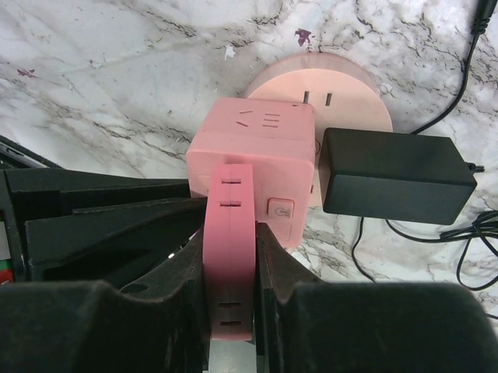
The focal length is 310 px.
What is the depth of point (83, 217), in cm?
11.6
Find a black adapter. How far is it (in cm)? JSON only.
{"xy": [397, 175], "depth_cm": 15.1}
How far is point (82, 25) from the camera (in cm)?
19.3
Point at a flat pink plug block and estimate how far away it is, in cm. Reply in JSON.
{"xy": [228, 264], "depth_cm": 10.2}
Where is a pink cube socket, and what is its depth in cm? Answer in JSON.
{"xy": [257, 151], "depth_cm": 13.7}
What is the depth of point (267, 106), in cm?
17.2
